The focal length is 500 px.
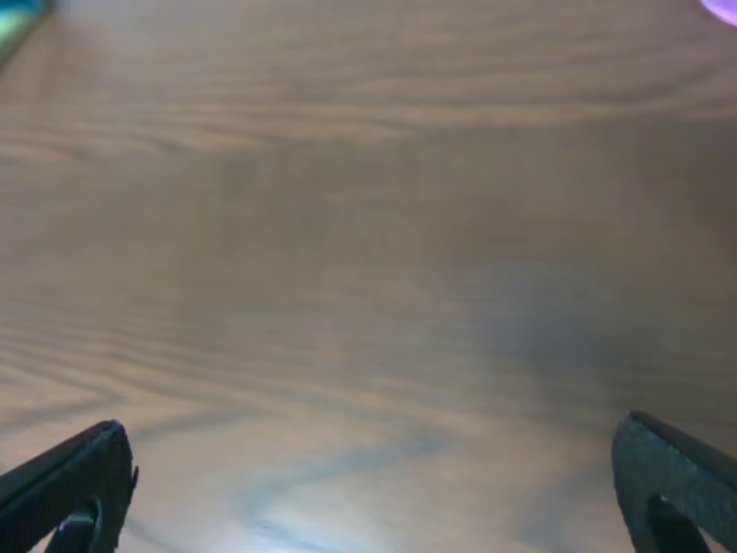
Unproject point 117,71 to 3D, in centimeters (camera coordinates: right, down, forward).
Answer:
(-21.6, -17.6, 42.1)

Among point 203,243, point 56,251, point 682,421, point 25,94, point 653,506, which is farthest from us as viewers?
point 25,94

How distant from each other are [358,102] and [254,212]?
0.334 feet

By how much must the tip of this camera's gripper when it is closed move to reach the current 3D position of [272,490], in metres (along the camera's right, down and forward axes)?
(-0.046, 0.072, 0.152)

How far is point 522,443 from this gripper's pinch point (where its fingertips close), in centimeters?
15.5

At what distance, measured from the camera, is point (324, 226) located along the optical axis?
300 mm

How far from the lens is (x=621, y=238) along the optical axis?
0.251 meters

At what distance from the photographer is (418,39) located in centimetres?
34.1

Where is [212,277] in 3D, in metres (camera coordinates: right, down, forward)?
(-0.097, 0.000, 0.308)

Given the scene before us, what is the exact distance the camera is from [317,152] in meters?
0.325

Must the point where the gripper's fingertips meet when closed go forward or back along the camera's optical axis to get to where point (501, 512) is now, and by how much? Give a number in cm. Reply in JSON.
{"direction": "forward", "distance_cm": 12.2}

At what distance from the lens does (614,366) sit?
0.749 ft

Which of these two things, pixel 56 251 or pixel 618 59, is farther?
pixel 56 251

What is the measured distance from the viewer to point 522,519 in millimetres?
214

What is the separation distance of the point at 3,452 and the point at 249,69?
305mm

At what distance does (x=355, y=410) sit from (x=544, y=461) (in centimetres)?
9.1

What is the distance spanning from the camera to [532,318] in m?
0.247

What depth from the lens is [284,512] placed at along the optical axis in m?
0.241

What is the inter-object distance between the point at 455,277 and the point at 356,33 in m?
0.208

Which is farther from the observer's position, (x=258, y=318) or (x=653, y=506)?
(x=258, y=318)

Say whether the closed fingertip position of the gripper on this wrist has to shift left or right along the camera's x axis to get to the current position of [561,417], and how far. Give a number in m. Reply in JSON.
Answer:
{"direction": "right", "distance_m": 0.089}

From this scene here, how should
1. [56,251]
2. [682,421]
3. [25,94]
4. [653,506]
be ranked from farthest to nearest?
[25,94] > [56,251] > [682,421] > [653,506]

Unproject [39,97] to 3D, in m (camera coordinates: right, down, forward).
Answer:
(-0.296, -0.161, 0.438)

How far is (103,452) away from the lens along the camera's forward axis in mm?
86

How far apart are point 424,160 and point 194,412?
197mm

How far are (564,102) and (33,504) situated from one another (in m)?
0.305
